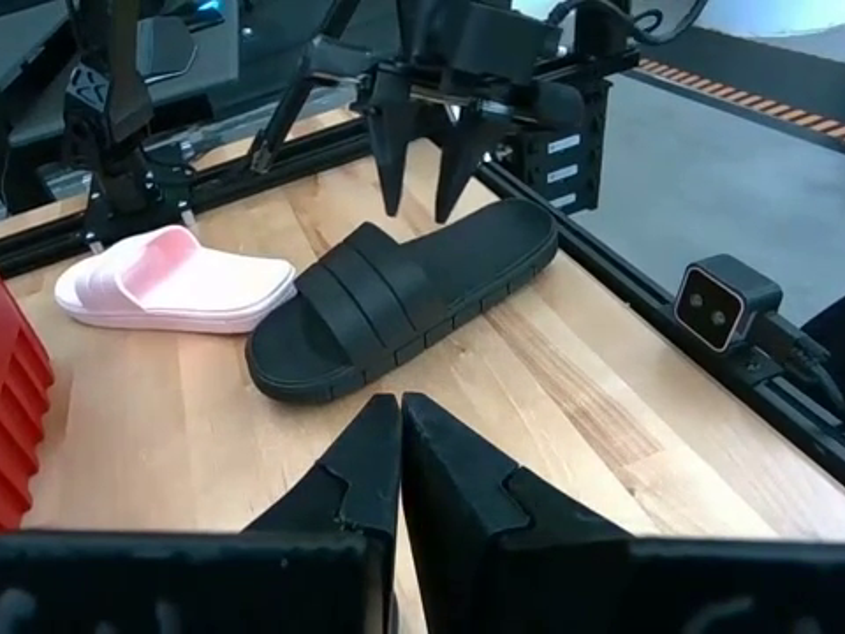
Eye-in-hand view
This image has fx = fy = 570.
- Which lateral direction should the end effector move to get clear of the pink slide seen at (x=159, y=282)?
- right
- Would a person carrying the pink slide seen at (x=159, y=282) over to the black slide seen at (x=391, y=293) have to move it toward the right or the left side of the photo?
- right
